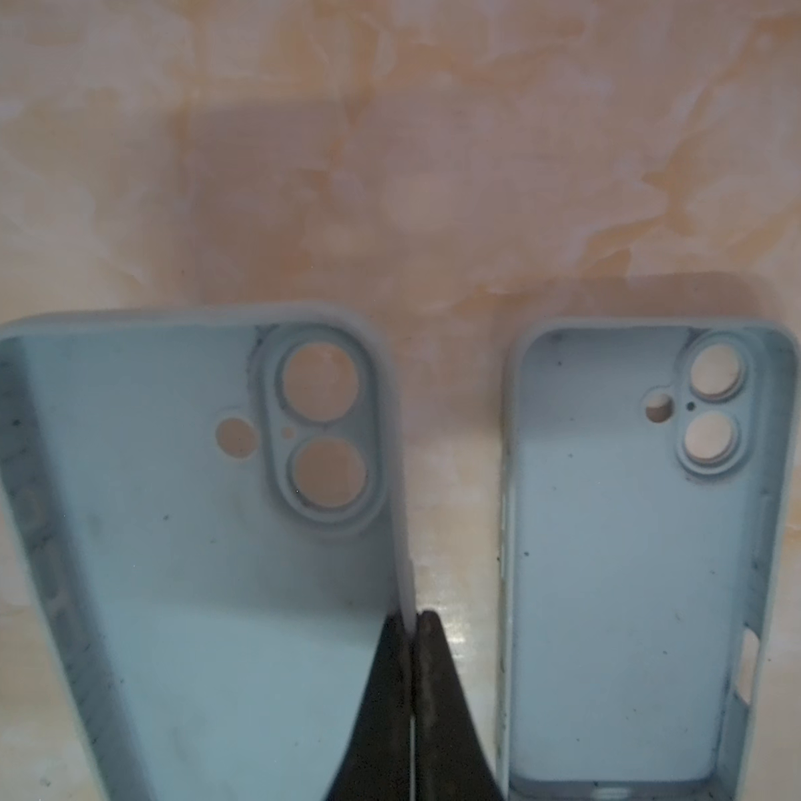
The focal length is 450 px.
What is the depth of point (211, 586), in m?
0.10
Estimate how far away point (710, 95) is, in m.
0.11
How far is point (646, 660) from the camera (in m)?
0.14
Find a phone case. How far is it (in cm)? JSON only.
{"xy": [641, 526], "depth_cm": 12.9}
